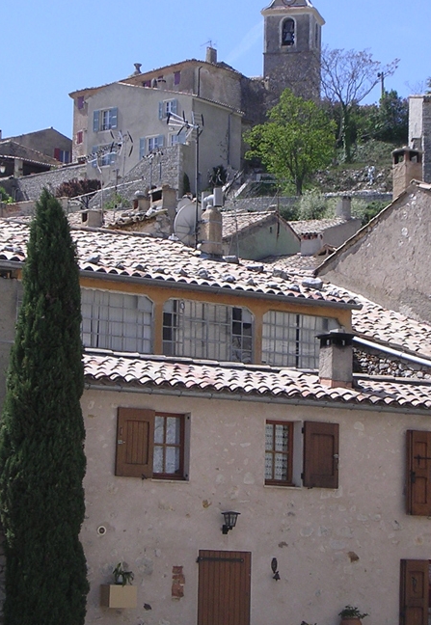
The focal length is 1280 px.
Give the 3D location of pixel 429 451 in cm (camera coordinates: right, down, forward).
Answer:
(357, 232, 2137)

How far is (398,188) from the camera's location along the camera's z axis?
31.5 m

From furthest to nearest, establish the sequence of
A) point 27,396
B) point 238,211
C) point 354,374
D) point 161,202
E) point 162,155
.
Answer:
point 162,155
point 238,211
point 161,202
point 354,374
point 27,396

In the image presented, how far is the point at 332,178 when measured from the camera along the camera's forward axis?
236 ft

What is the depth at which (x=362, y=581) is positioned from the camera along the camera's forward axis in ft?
67.4

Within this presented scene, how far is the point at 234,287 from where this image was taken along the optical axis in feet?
80.4

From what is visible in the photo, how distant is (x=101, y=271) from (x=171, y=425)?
15.7ft

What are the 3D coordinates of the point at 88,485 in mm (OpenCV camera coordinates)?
(-1837, 2497, 18565)

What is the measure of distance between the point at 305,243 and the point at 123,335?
18.6m

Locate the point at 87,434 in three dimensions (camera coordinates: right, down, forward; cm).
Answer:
(-187, 177, 1871)

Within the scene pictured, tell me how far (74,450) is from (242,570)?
359 cm

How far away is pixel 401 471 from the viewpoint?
21207mm

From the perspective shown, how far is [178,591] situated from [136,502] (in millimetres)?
1469

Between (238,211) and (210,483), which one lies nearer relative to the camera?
(210,483)

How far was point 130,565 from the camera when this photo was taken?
18.7m

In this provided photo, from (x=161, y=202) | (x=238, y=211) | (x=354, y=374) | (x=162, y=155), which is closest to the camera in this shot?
(x=354, y=374)

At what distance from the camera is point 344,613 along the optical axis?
20177mm

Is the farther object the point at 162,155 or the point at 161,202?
the point at 162,155

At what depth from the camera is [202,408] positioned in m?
19.6

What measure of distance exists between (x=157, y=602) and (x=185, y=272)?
7879mm

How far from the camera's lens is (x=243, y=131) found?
78.4 m

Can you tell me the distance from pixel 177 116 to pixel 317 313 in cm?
4555

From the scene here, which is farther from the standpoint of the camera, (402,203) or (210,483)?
(402,203)
